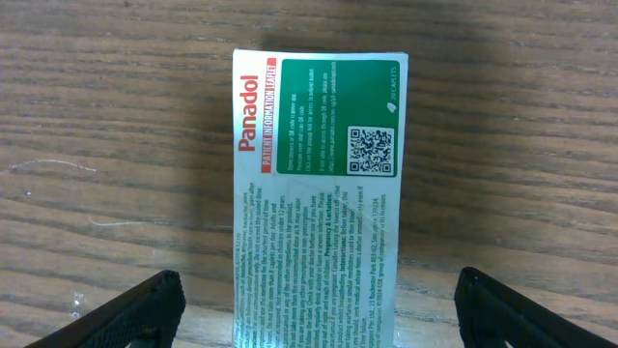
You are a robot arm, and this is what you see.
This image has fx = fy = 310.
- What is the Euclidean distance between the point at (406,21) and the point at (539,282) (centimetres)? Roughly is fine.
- 11 centimetres
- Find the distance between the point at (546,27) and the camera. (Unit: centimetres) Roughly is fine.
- 11 centimetres
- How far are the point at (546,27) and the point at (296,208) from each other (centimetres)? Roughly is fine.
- 11 centimetres
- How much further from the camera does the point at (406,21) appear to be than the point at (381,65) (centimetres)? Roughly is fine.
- 3 centimetres
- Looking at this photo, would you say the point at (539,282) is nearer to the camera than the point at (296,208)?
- no
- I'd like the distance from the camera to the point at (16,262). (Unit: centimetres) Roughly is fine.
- 12 centimetres
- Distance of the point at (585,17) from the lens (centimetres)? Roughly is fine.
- 11 centimetres
